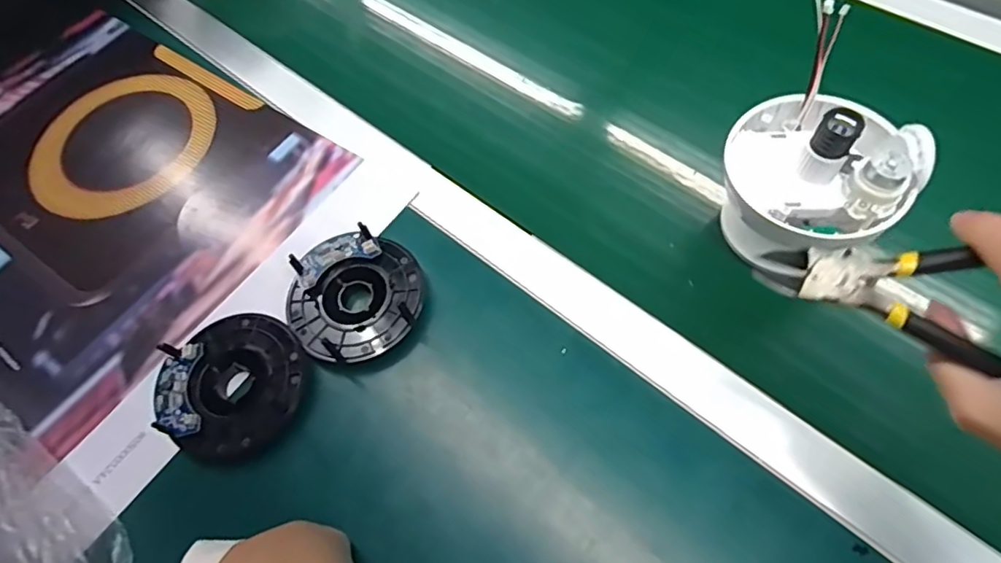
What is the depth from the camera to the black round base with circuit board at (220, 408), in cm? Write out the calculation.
Opposite edges: (154, 388), (305, 388)
Physical size across the view ~ 10.8 cm
Apparent size = 305 - 154 = 151 px
Focal length ~ 570 px
Distance from the camera = focal length * physical size / apparent size = 570 * 10.8 / 151 = 40.8 cm
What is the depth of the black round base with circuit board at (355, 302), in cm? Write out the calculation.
Opposite edges: (358, 222), (358, 362)
Physical size across the view ~ 10.6 cm
Apparent size = 362 - 222 = 140 px
Distance from the camera = focal length * physical size / apparent size = 570 * 10.6 / 140 = 43.2 cm
